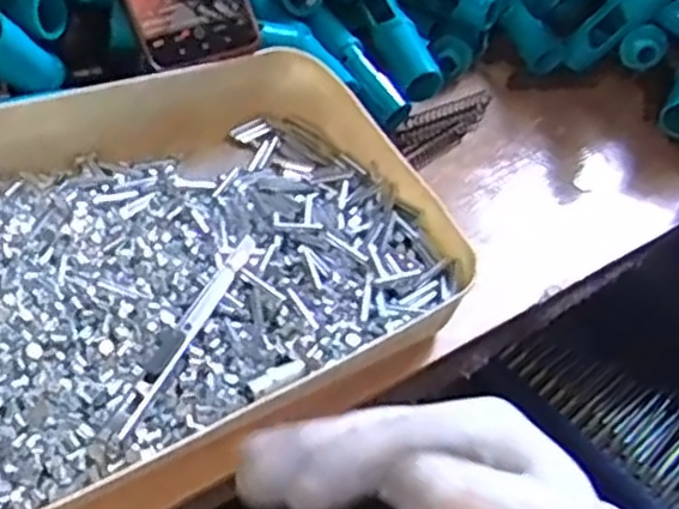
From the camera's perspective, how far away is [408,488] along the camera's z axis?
0.277 m

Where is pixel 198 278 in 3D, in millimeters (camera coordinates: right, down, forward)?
(-74, 12, 419)

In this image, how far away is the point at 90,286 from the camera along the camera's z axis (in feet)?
1.339

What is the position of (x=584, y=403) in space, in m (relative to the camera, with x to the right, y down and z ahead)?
(0.222, 0.135, 0.749)

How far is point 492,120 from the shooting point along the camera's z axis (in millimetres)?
609

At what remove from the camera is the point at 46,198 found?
0.456 m

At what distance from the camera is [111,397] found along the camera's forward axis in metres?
0.362

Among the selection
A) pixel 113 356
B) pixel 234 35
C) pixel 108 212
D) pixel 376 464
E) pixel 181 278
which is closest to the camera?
pixel 376 464

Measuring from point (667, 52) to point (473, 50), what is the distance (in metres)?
0.141

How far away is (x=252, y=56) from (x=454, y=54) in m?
0.184

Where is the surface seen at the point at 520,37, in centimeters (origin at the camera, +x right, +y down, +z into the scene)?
(14.1, -16.9, 64.4)

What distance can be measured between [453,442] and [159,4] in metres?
0.331

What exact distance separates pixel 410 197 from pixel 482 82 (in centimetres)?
20.0

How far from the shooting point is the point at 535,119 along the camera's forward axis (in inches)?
24.68

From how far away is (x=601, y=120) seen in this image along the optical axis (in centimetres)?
63.5

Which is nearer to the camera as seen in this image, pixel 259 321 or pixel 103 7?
pixel 259 321

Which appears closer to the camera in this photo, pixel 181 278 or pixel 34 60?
pixel 181 278

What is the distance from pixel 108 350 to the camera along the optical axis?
1.246 feet

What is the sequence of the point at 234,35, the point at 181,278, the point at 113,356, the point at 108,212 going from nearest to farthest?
1. the point at 113,356
2. the point at 181,278
3. the point at 108,212
4. the point at 234,35

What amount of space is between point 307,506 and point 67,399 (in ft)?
0.452

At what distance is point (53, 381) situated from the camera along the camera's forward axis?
0.361 meters

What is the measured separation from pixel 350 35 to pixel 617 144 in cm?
21.5

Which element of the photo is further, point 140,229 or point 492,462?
point 140,229
